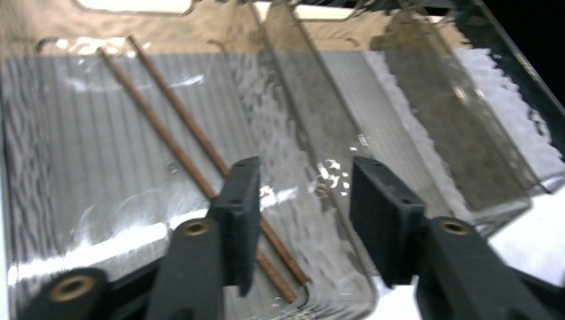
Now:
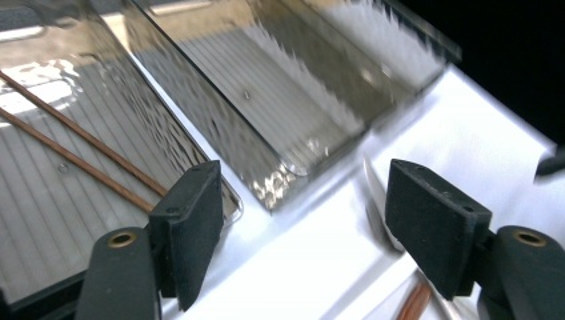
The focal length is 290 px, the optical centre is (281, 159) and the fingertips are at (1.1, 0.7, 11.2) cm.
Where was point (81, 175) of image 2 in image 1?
[189, 182]
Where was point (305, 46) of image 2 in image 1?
[423, 89]
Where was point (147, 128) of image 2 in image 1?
[258, 142]
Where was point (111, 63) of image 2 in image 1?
[237, 57]
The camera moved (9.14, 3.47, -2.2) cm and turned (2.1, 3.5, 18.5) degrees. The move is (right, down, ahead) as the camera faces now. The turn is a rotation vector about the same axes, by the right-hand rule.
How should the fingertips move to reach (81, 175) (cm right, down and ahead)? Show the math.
In image 1: (189, 182)
Lens distortion: small
Without the rotation = (189, 182) rotated by (-2.1, -3.5, -18.5) degrees = (183, 225)
Disparity in x = 183 - 81 = 102 px
Pixels from centre = 183 - 281 = -98 px
Depth = (focal length * move right - pixels from centre * move ahead) / disparity = (290 * 9.14 - (-98) * (-2.2)) / 102 = (2650.6 - 215.6) / 102 = 2435 / 102 = 23.9 cm
Right of the camera ~ -16.7 cm
Down from the camera ~ 1.3 cm
From the fingertips = (right, down, depth) - fingertips = (-16.7, 1.3, 23.9) - (1.1, 0.7, 11.2) = (-17.8, 0.6, 12.7) cm
Between the fingers? no
